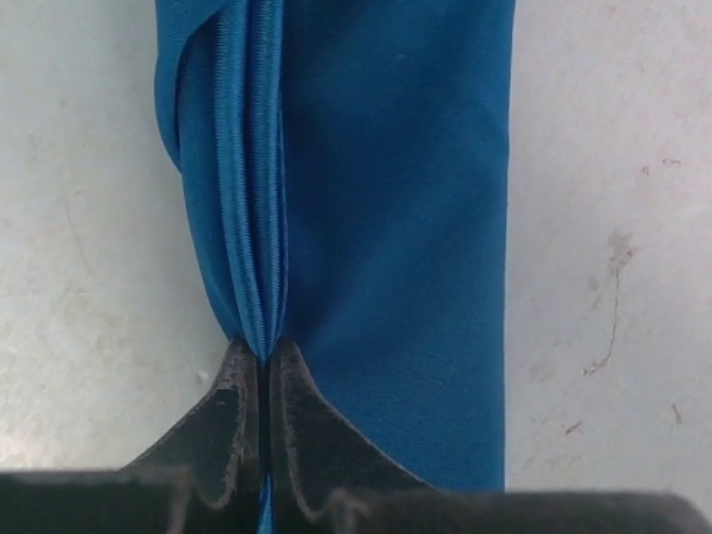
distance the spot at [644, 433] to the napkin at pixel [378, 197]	11.6 centimeters
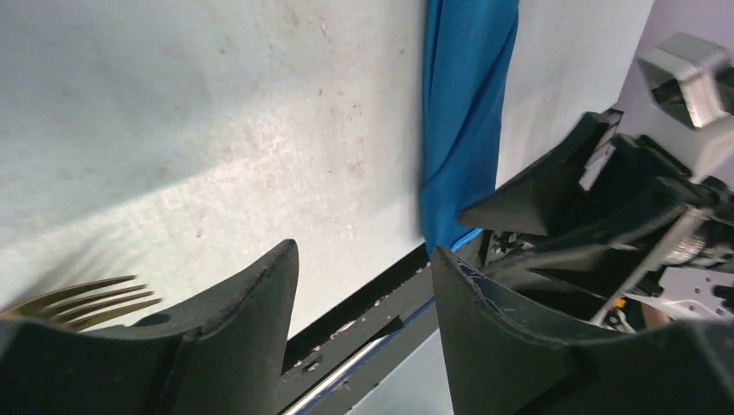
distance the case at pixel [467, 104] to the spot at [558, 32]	16.9 centimeters
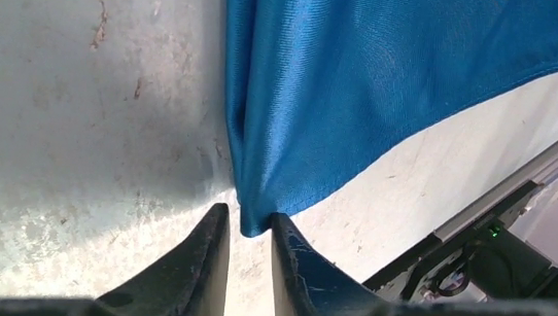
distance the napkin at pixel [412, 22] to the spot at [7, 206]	14.5 centimeters
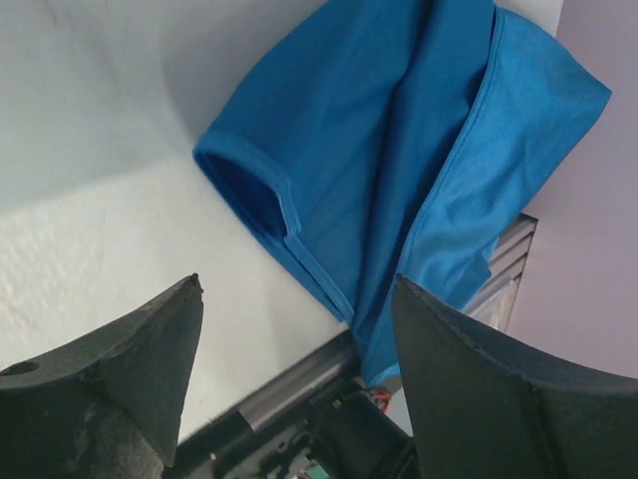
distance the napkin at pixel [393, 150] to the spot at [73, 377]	22.4 centimeters
